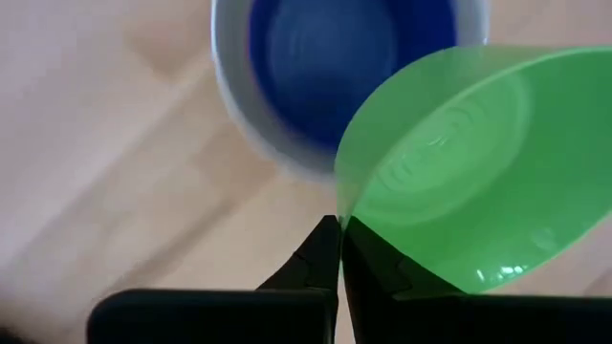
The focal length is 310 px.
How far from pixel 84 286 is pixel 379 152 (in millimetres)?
220

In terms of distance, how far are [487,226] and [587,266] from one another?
0.333 m

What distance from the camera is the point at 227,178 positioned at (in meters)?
0.215

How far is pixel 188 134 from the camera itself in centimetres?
20.0

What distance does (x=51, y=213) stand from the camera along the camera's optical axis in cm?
18.9

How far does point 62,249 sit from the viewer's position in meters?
0.196

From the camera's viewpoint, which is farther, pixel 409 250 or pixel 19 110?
pixel 19 110

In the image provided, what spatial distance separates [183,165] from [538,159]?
20.0cm

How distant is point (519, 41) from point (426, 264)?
0.223 metres

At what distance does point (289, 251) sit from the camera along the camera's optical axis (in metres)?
0.244

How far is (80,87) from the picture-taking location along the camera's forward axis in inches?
6.97

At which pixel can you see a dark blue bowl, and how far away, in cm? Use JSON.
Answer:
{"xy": [334, 57], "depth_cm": 20.4}

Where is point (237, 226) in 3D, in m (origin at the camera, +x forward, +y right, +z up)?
(0.226, -0.052, -0.038)

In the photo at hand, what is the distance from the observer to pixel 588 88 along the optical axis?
0.116 m

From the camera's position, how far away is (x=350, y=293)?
8.8cm

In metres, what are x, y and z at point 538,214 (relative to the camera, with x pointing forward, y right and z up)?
(0.148, 0.111, -0.019)

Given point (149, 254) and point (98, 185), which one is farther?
point (149, 254)

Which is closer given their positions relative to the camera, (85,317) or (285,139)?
(285,139)
